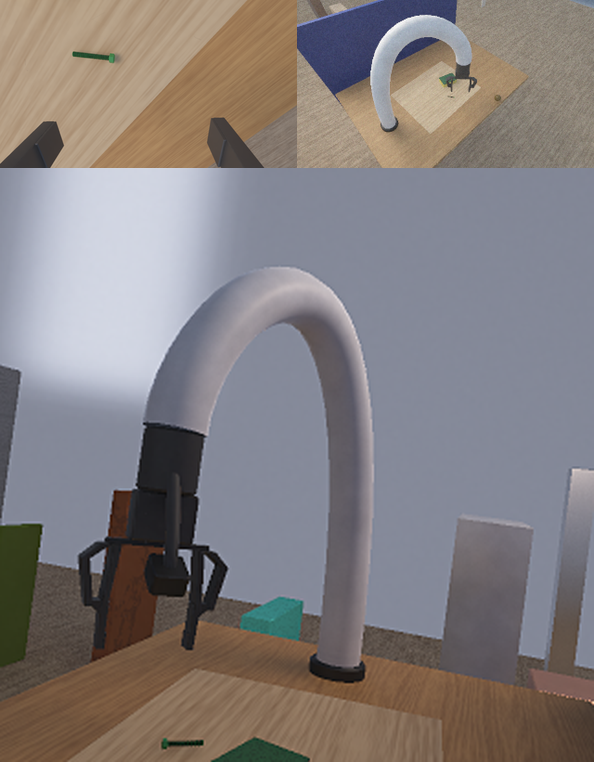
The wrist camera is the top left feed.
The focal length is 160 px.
| the bolt seen at (95, 56) camera distance | 17.3 centimetres |
| the surface at (241, 115) distance from viewpoint | 21.4 centimetres |
| relative depth the surface at (282, 125) wrt the surface at (181, 9) | 109.1 centimetres |
| true distance the surface at (54, 108) to the bolt seen at (95, 56) | 9.3 centimetres |
